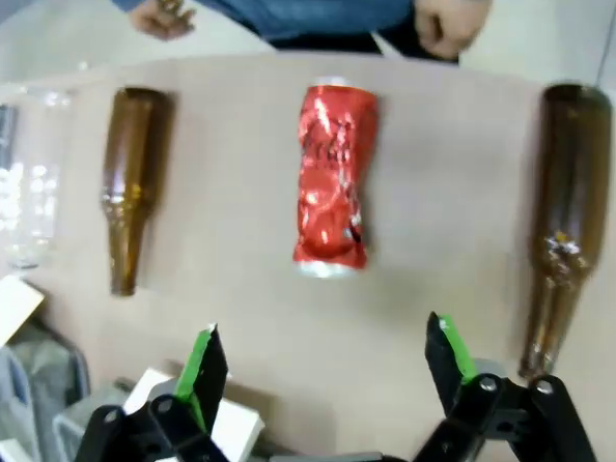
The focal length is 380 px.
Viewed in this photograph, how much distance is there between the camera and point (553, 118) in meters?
0.195

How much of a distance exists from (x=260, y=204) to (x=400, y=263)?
0.122 metres

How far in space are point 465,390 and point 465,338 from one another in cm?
18.2

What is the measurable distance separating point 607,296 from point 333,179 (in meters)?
0.224

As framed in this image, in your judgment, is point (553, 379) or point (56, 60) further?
point (56, 60)

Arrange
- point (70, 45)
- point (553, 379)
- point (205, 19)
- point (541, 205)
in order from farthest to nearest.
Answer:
point (70, 45), point (205, 19), point (541, 205), point (553, 379)

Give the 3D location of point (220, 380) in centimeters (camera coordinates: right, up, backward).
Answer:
(-3.2, -5.5, -12.8)

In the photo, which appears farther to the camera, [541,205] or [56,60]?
[56,60]

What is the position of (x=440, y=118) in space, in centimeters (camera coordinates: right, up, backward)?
(9.6, 8.2, -25.6)

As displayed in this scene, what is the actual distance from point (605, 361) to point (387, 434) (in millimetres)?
191

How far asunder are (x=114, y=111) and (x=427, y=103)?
0.265 m

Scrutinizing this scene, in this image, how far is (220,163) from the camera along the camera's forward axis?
32.0cm

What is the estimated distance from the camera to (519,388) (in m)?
0.094

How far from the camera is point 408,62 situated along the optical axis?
0.856 ft

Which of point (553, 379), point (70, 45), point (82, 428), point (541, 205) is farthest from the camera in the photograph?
point (70, 45)

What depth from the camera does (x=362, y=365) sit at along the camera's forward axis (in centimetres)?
28.5

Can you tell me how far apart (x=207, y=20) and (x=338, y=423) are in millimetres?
1422

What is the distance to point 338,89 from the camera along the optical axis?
234 mm

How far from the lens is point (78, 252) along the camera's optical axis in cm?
39.9

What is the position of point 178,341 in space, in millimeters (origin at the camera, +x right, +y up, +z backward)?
(-128, -109, -349)

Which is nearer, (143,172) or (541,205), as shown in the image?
(541,205)

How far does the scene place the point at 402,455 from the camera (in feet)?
0.908

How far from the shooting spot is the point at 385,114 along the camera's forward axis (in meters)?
0.270
